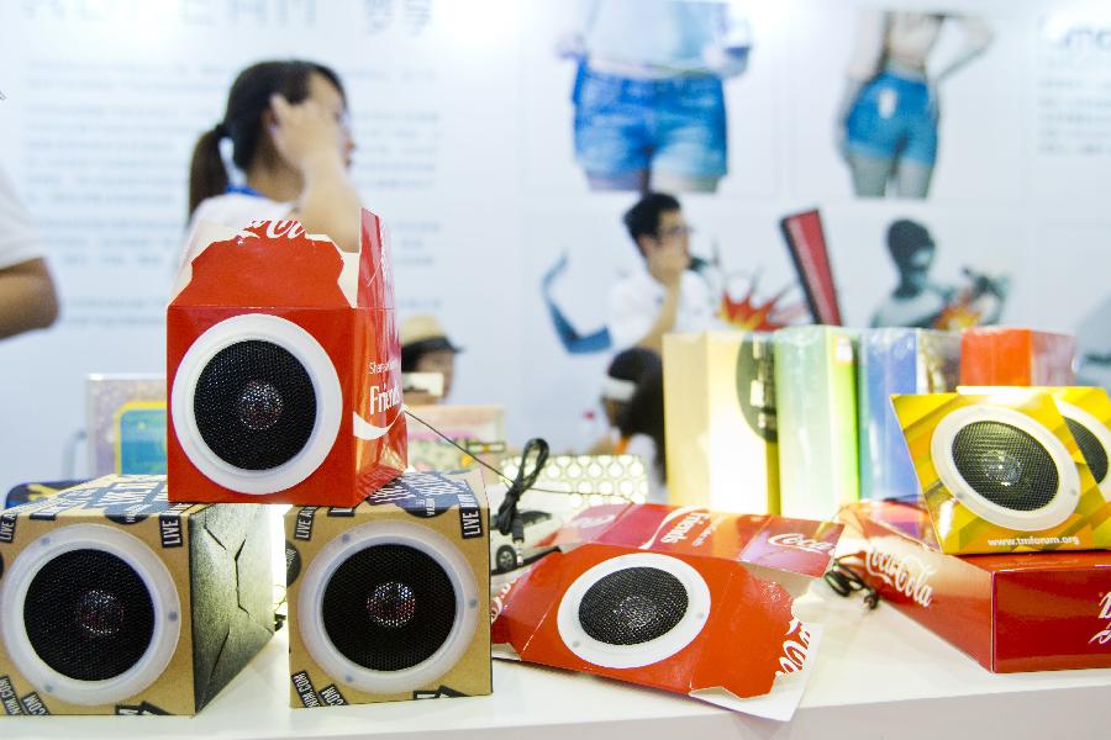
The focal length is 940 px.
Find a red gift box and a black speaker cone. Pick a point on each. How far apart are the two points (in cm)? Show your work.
Red gift box: at (283, 369), depth ≈ 40.5 cm
Black speaker cone: at (389, 607), depth ≈ 39.9 cm
Difference in the image plane ≈ 11.2 cm
Depth difference = 40.5 − 39.9 = 0.6 cm
Straight-line distance = √(difference in the image plane² + depth difference²) = √(11.2² + 0.6²) = 11.2 cm
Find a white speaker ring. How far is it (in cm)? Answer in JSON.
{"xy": [320, 387], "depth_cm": 40.4}
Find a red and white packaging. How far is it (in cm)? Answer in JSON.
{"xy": [646, 591], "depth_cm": 43.5}
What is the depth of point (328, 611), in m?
0.395
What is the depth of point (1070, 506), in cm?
45.2
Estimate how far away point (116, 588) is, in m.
0.388
